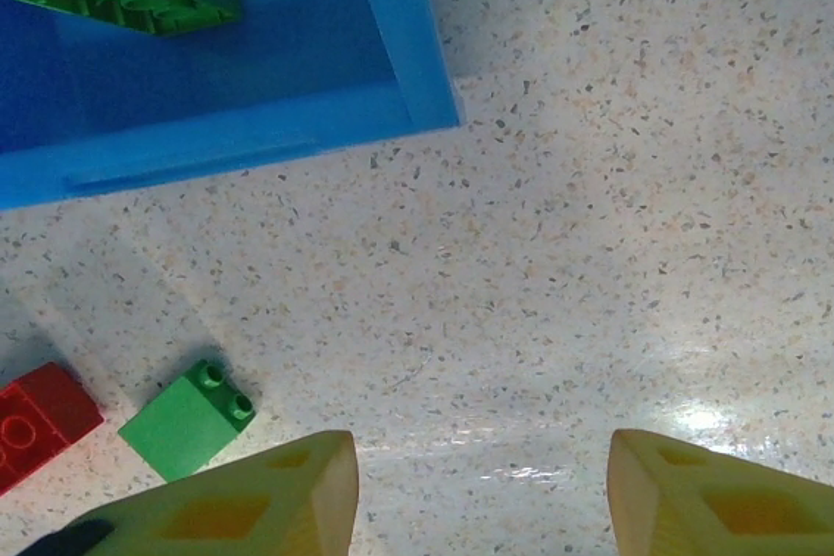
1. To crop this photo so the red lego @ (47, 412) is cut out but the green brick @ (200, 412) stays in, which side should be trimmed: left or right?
left
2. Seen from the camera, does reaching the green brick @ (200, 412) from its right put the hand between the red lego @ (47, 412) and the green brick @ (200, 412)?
no
